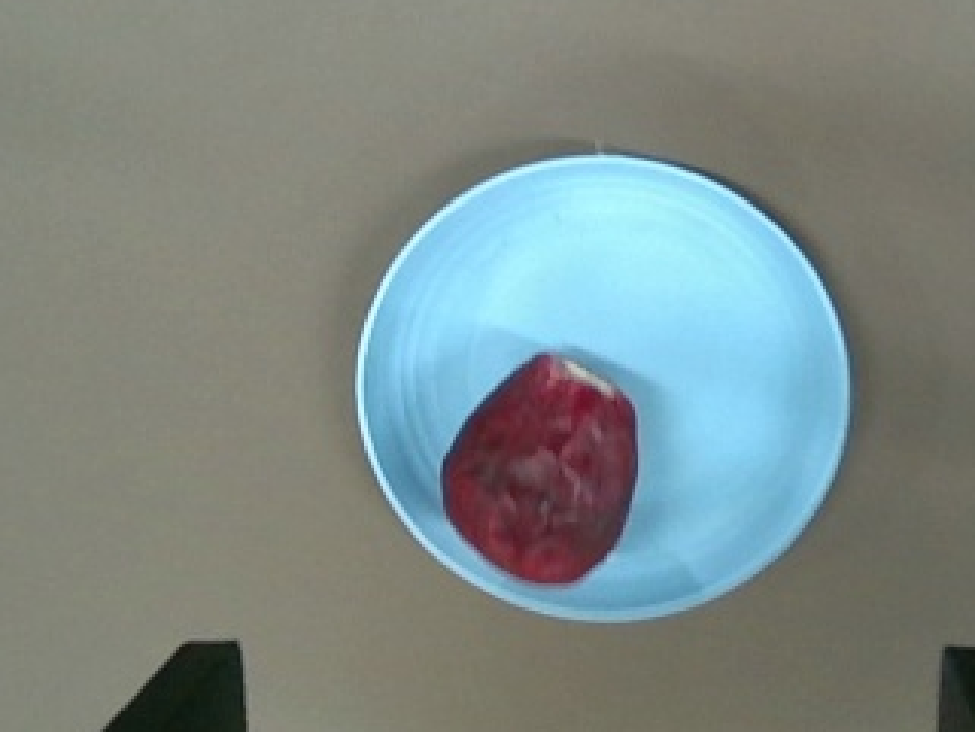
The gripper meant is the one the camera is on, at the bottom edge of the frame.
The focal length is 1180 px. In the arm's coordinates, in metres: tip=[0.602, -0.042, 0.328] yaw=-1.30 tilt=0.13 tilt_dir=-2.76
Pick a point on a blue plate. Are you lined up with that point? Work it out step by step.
Blue plate: at (627, 265)
Going straight down, the gripper lands at: (628, 252)
Offset right in the image ≈ -0.001 m
Offset up in the image ≈ -0.006 m
Image right, in the arm's axes = (cos(yaw), sin(yaw)) = (cos(-1.30), sin(-1.30)) = (0.267, -0.964)
Image up, in the arm's axes = (-sin(yaw), cos(yaw)) = (0.964, 0.267)
Move = offset right * image right + offset up * image up = -0.001 * (0.267, -0.964) + (-0.006) * (0.964, 0.267) = (-0.006, -0.001) m
New position = tip + move = (0.602, -0.042) + (-0.006, -0.001) = (0.596, -0.043) m
Distance to move = sqrt((-0.006)^2 + (-0.001)^2) = 0.006 m
Lined up (within 0.02 m)? 0.006 < 0.02, so yes
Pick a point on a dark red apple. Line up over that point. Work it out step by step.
Dark red apple: at (539, 472)
Going straight down, the gripper lands at: (628, 252)
Offset right in the image ≈ -0.035 m
Offset up in the image ≈ -0.072 m
Image right, in the arm's axes = (cos(yaw), sin(yaw)) = (cos(-1.30), sin(-1.30)) = (0.267, -0.964)
Image up, in the arm's axes = (-sin(yaw), cos(yaw)) = (0.964, 0.267)
Move = offset right * image right + offset up * image up = -0.035 * (0.267, -0.964) + (-0.072) * (0.964, 0.267) = (-0.079, 0.015) m
New position = tip + move = (0.602, -0.042) + (-0.079, 0.015) = (0.523, -0.027) m
Distance to move = sqrt((-0.079)^2 + 0.015^2) = 0.080 m
Lined up before moving (within 0.02 m)? 0.080 >= 0.02, so no
